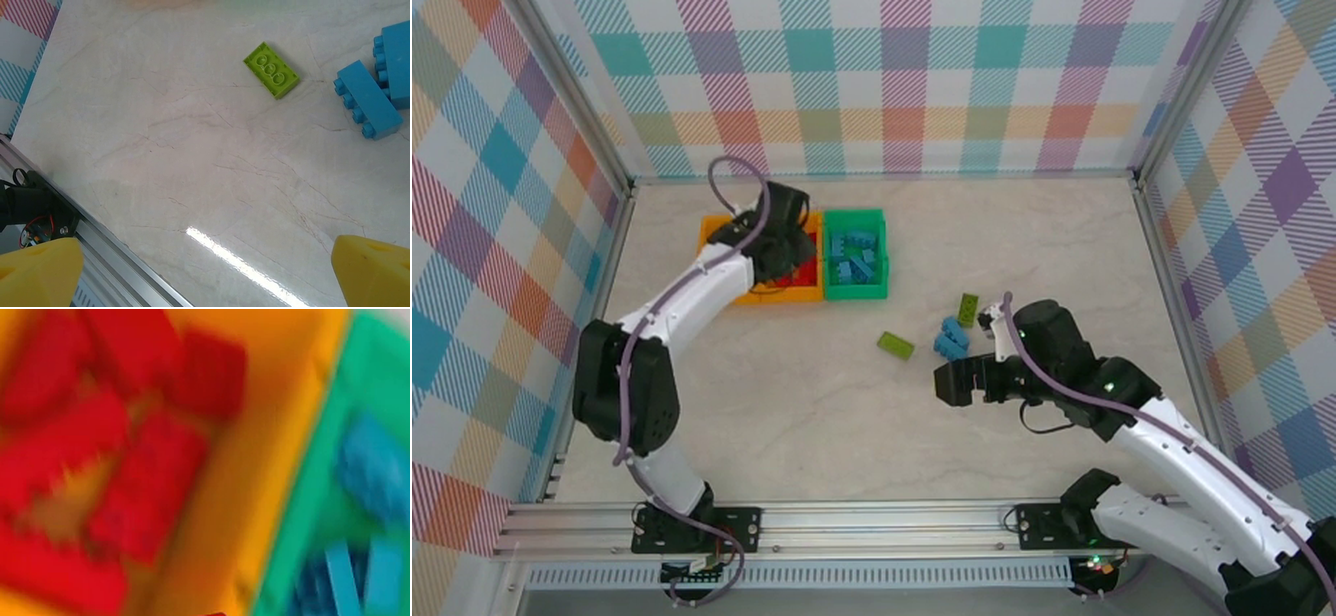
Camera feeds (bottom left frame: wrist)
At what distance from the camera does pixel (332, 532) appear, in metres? About 0.280 m.
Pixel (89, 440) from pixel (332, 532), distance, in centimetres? It comes to 14.4 cm.
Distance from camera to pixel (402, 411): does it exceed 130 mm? yes
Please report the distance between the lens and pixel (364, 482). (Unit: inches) About 10.5 in from the camera.
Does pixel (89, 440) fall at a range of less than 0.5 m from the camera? yes
